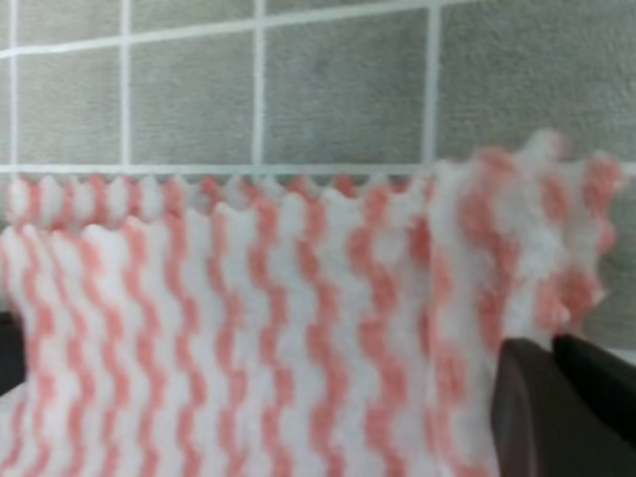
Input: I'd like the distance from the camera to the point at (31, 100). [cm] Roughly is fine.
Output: About 21 centimeters
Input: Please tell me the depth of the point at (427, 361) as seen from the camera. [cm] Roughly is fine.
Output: About 15 centimeters
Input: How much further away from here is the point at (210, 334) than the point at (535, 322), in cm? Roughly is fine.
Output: About 4 centimeters
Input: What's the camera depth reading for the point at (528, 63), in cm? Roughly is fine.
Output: About 13 centimeters
